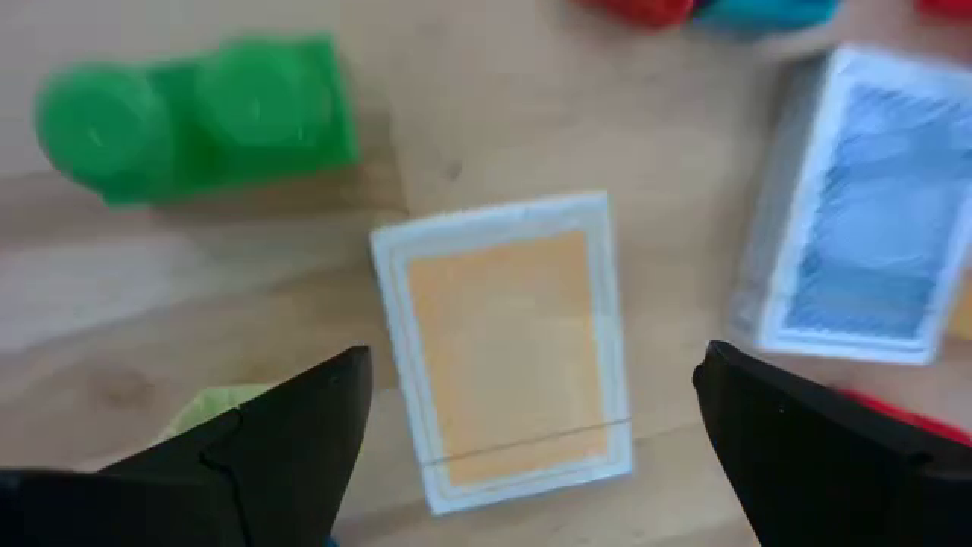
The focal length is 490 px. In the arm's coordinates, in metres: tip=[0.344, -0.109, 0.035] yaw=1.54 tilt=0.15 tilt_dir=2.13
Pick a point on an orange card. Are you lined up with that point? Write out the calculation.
Orange card: pixel (509, 342)
Going straight down, the gripper lands at: (512, 316)
Gap right in the picture: about -0.001 m
Gap up in the picture: about -0.008 m
Picture right, in the arm's axes = (cos(yaw), sin(yaw)) = (cos(1.54), sin(1.54)) = (0.031, 1.000)
Picture up, in the arm's axes = (-sin(yaw), cos(yaw)) = (-1.000, 0.031)
Move = gap right * picture right + gap up * picture up = -0.001 * (0.031, 1.000) + (-0.008) * (-1.000, 0.031) = (0.008, -0.001) m
New position = tip + move = (0.344, -0.109) + (0.008, -0.001) = (0.352, -0.110) m
Length of the move = sqrt(0.008^2 + (-0.001)^2) = 0.008 m
Lined up (within 0.02 m)? 0.008 < 0.02, so yes
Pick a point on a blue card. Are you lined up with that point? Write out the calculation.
Blue card: pixel (866, 228)
Going straight down, the gripper lands at: (512, 316)
Gap right in the picture: about 0.109 m
Gap up in the picture: about 0.022 m
Picture right, in the arm's axes = (cos(yaw), sin(yaw)) = (cos(1.54), sin(1.54)) = (0.031, 1.000)
Picture up, in the arm's axes = (-sin(yaw), cos(yaw)) = (-1.000, 0.031)
Move = gap right * picture right + gap up * picture up = 0.109 * (0.031, 1.000) + 0.022 * (-1.000, 0.031) = (-0.019, 0.110) m
New position = tip + move = (0.344, -0.109) + (-0.019, 0.110) = (0.325, 0.001) m
Length of the move = sqrt((-0.019)^2 + 0.110^2) = 0.112 m
Lined up (within 0.02 m)? 0.112 >= 0.02, so no
